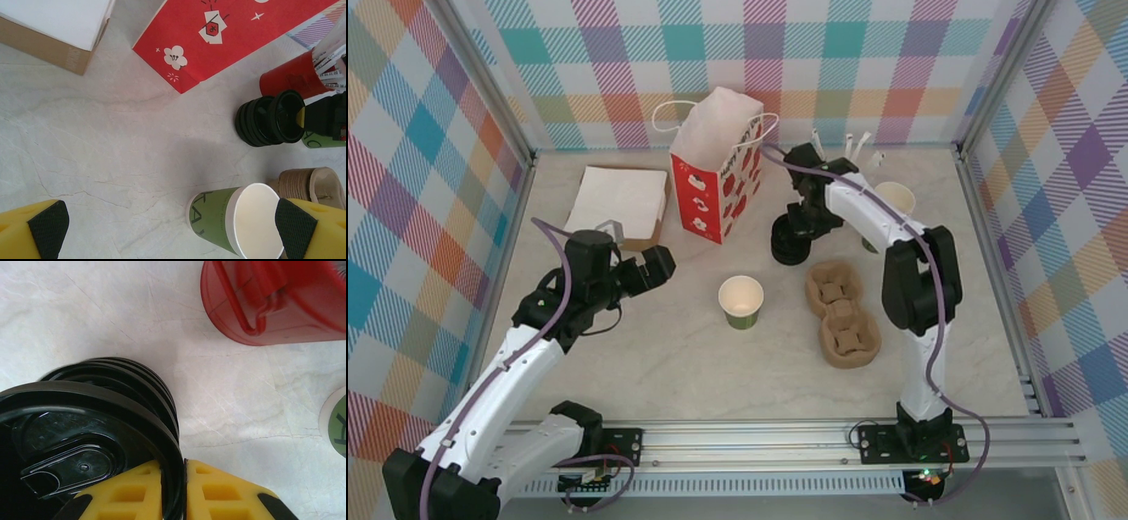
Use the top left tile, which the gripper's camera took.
Distance from the end of the fingers to the top lid seen at 289,116, please. -> Approximately 351 millimetres
How far does the arm still need to advance before the fingertips are even with the white-topped box seen at 54,27? -> Approximately 178 millimetres
Up or down in the image to point at the red paper bag seen at 227,37? -> Up
Work out how far the red paper bag seen at 227,37 is from the camera's viewpoint. -> Approximately 242 millimetres
How far is the white-topped box seen at 54,27 from the tool's pointing line, up or down, in the wrist camera image? -> 73 millimetres up
What's the left-right separation from the fingertips to the white-topped box seen at 54,27? -> 122 millimetres left
